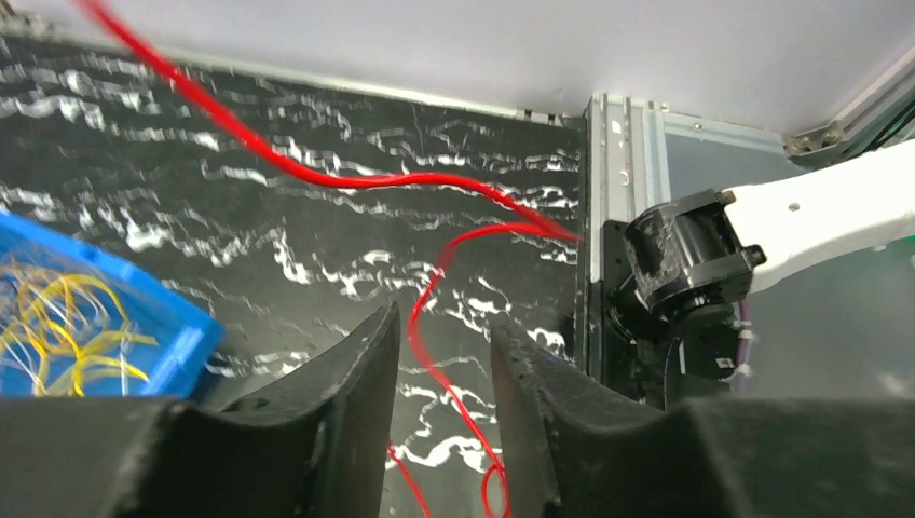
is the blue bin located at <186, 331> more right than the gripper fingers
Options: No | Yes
No
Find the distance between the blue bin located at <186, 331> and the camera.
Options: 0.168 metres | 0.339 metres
0.339 metres
